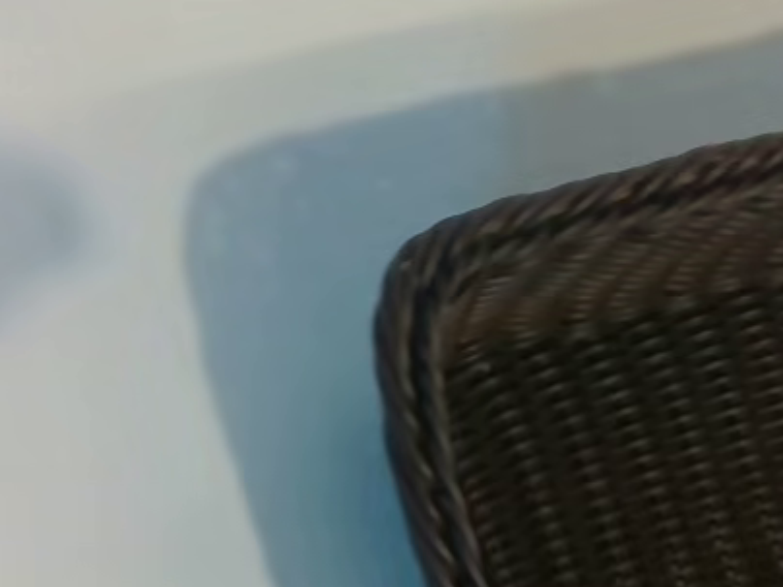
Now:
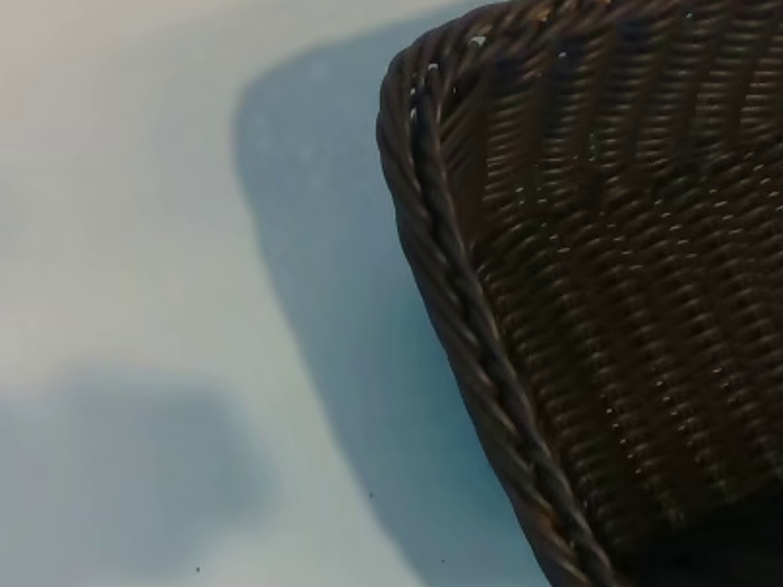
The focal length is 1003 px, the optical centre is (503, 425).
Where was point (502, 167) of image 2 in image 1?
[477, 321]
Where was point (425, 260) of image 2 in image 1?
[405, 479]
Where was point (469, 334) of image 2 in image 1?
[443, 559]
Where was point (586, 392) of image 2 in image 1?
[531, 547]
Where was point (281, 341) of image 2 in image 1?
[221, 471]
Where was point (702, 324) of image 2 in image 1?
[651, 481]
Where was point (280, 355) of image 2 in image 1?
[218, 486]
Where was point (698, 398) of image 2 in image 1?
[639, 557]
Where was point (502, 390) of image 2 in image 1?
out of view
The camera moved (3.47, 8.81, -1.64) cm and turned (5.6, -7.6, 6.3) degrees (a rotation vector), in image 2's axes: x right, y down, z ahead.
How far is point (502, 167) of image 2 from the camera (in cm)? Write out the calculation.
Match in image 1: (477, 321)
Lens distortion: small
Corrected for the turn = (477, 321) rotated by (-5.6, 7.6, -6.3) degrees = (604, 415)
Shift in y = 415 - 167 = 248 px
Pixels from centre = 415 - 425 = -10 px
Depth = (focal length × move down - pixels from centre × move ahead) / shift = (1003 × 8.81 - (-10) × (-1.64)) / 248 = (8836.43 - 16.4) / 248 = 8820.03 / 248 = 35.6 cm
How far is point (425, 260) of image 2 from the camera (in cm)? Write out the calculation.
Match in image 1: (405, 479)
Lens distortion: small
Corrected for the turn = (405, 479) rotated by (-5.6, 7.6, -6.3) degrees = (550, 581)
Shift in y = 581 - 260 = 321 px
Pixels from centre = 581 - 425 = 156 px
Depth = (focal length × move down - pixels from centre × move ahead) / shift = (1003 × 8.81 - 156 × (-1.64)) / 321 = (8836.43 - (-255.84)) / 321 = 9092.27 / 321 = 28.3 cm
